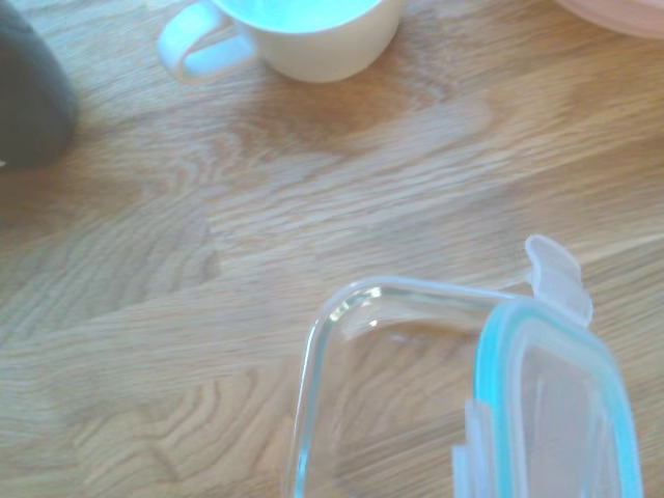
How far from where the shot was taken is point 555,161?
330 mm

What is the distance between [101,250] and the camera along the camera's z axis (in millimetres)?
345

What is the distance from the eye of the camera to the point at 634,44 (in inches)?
13.09

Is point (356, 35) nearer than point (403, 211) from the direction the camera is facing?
Yes

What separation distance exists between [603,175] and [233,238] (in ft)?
0.651

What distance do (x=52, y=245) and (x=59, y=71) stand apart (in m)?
0.094

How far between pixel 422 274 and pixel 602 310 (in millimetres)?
92

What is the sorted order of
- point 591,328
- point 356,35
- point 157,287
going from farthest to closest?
1. point 157,287
2. point 591,328
3. point 356,35

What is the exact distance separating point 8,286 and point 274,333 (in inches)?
5.93

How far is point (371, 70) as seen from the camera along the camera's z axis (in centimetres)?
34.3

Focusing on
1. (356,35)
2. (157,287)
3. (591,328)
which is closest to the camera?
(356,35)

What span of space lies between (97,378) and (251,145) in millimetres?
151

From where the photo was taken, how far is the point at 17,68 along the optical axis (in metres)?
0.290

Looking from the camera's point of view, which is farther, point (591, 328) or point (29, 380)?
point (29, 380)

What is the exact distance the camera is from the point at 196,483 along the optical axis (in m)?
0.327

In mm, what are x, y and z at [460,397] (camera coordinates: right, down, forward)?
(61, 75, 321)

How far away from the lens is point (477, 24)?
34.0 cm

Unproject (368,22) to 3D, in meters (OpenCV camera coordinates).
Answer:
(0.012, -0.102, 0.276)

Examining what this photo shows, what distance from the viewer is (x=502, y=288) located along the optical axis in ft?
1.066

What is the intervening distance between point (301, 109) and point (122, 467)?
214 millimetres

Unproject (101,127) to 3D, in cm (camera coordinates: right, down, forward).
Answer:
(-13.5, -7.1, 35.3)

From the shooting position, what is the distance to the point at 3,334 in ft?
1.128
